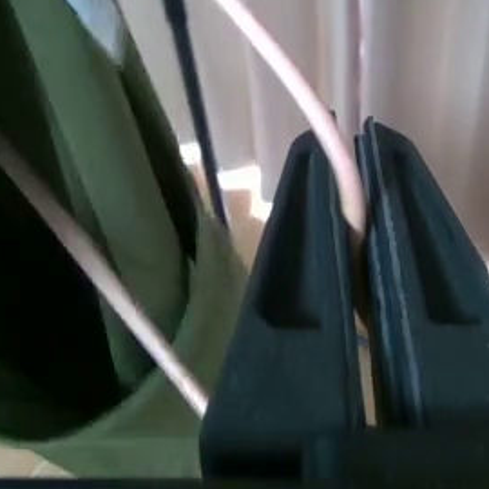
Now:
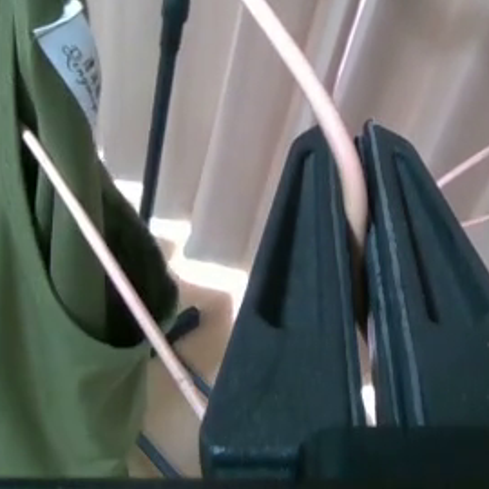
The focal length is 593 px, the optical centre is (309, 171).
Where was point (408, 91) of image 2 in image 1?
out of view
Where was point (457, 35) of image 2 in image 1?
out of view
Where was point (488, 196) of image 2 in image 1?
out of view
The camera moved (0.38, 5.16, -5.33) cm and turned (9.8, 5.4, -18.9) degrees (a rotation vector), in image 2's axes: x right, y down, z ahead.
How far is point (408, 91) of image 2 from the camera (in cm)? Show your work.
Same point in image 1: out of view, so can't triangulate
Depth ≈ 86.2 cm
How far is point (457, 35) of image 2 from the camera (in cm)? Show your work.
Same point in image 1: out of view, so can't triangulate
Depth ≈ 77.8 cm
